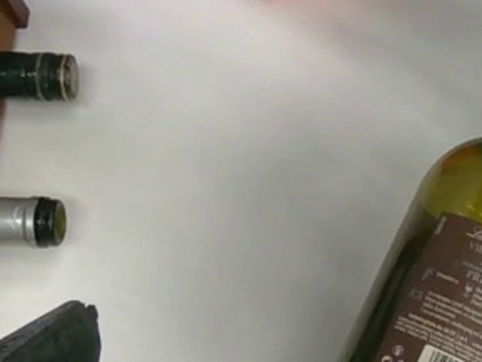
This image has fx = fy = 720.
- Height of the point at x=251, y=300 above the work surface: 0 cm.
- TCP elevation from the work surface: 26 cm.
